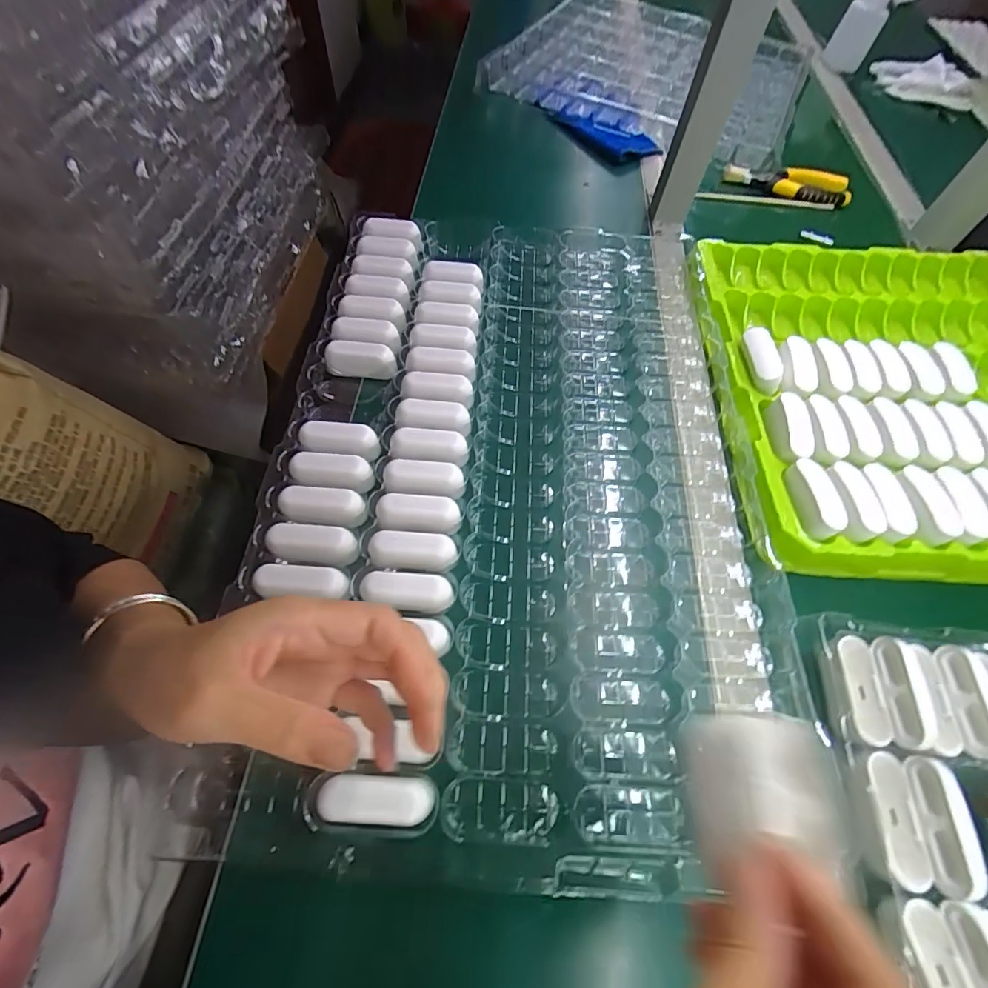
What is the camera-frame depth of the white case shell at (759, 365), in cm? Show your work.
Edges: (752, 327), (773, 395)
True span parallel to the image plane ≈ 6.8 cm
Span in the image = √((773 − 752)² + (395 − 327)²) = 71 px
Focal length ≈ 460 px
Distance from the camera = focal length × true span ÷ span in the image = 460 × 6.8 ÷ 71 = 44.1 cm
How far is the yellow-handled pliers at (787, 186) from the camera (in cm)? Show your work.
Edges: (722, 171), (851, 193)
True span parallel to the image plane ≈ 18.6 cm
Span in the image = √((851 − 722)² + (193 − 171)²) = 131 px
Distance from the camera = focal length × true span ÷ span in the image = 460 × 18.6 ÷ 131 = 65.3 cm
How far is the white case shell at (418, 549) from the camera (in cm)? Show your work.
Edges: (367, 548), (458, 555)
True span parallel to the image plane ≈ 6.6 cm
Span in the image = √((458 − 367)² + (555 − 548)²) = 91 px
Distance from the camera = focal length × true span ÷ span in the image = 460 × 6.6 ÷ 91 = 33.4 cm
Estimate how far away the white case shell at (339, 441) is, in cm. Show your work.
Edges: (298, 432), (381, 446)
True span parallel to the image plane ≈ 6.9 cm
Span in the image = √((381 − 298)² + (446 − 432)²) = 84 px
Distance from the camera = focal length × true span ÷ span in the image = 460 × 6.9 ÷ 84 = 37.8 cm
